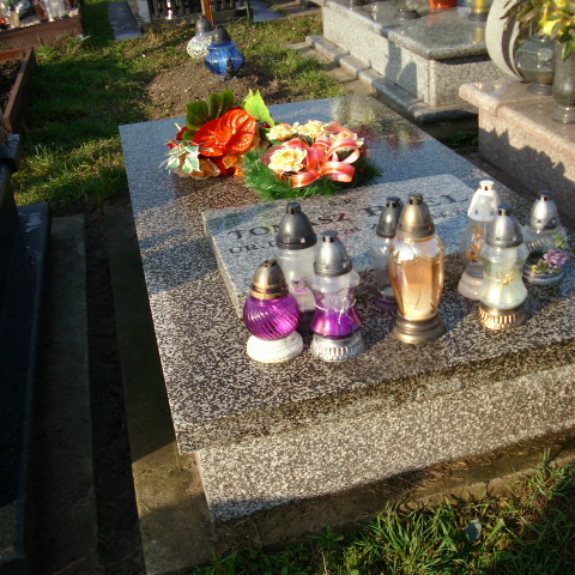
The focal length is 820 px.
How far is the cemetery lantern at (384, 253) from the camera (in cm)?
172.5
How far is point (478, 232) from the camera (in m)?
1.70
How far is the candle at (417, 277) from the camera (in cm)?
165.1
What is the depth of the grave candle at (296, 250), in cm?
166.7
